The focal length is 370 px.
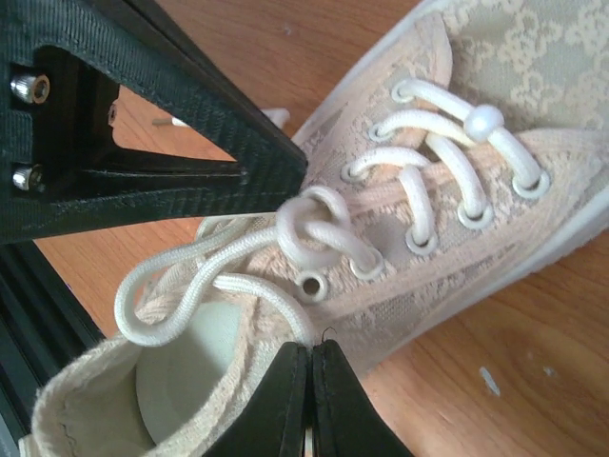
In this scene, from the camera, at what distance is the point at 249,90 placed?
0.20 meters

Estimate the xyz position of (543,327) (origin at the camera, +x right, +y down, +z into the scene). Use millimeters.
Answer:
(85, 36, 132)

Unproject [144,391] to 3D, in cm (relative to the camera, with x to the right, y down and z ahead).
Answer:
(-6.1, 6.2, 14.0)

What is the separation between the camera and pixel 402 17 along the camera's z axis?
0.17 meters

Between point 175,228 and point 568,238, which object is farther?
point 175,228

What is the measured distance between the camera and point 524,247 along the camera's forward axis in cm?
9.7

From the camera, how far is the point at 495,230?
0.318ft

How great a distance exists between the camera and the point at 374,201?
0.10 metres

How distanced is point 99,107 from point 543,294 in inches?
6.20

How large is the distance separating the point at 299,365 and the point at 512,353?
0.320ft

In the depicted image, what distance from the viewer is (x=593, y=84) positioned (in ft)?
0.33

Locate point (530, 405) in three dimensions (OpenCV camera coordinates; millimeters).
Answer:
(80, 63, 130)

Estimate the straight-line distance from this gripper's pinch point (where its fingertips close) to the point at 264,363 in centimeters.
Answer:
1.2

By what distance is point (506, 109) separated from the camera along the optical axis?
0.12 meters

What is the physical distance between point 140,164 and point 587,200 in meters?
0.12

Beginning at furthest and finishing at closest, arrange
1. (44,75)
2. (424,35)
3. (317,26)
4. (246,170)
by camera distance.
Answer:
(317,26), (424,35), (246,170), (44,75)

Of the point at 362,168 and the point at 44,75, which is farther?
the point at 362,168

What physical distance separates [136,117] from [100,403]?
18.0 centimetres

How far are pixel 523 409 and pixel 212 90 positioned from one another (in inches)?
5.69

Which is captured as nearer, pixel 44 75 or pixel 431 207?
pixel 44 75

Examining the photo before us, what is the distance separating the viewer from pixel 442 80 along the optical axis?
11.1 cm

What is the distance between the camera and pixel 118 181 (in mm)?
97

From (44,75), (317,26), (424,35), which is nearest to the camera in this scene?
(44,75)

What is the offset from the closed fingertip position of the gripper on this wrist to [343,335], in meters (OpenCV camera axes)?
(0.009, -0.006, 0.002)

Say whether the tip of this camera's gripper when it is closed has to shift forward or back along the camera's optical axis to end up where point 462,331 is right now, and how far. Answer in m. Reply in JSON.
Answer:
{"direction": "forward", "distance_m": 0.047}

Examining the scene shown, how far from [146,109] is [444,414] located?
235 mm

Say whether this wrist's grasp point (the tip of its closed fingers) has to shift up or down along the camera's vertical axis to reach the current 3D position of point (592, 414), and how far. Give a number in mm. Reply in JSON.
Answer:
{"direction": "down", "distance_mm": 28}
